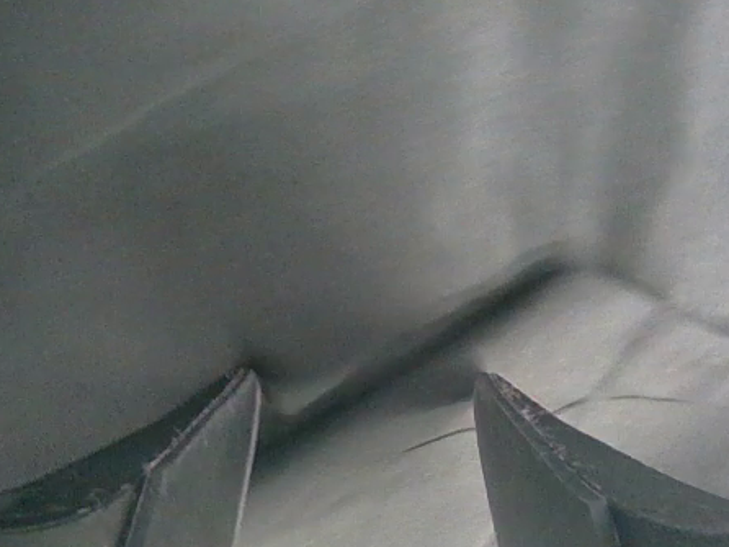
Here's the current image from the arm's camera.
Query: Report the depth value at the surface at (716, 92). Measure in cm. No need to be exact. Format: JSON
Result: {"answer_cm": 16}
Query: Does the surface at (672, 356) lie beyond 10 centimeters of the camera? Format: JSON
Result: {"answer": true}
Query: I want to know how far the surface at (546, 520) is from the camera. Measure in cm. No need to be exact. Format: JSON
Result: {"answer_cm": 9}
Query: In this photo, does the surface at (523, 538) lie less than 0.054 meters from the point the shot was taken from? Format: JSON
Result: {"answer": false}
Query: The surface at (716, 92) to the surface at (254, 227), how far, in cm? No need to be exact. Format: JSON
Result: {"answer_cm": 12}
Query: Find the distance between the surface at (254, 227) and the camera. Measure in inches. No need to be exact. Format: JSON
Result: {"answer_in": 5}
